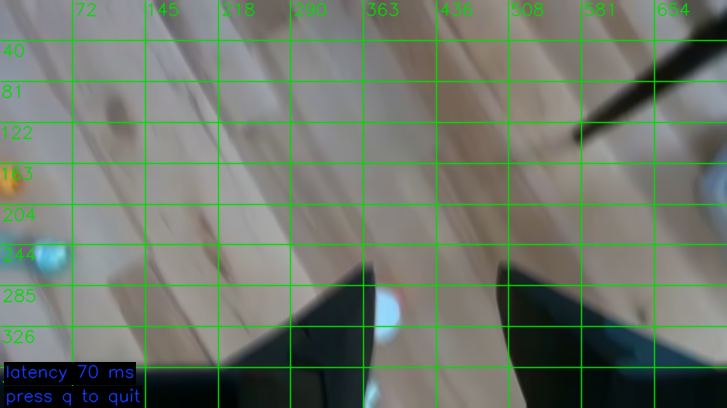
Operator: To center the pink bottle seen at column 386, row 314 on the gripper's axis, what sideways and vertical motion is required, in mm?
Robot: 24 mm to the left, 104 mm down
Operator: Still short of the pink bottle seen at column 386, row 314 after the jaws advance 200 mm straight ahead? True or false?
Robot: false
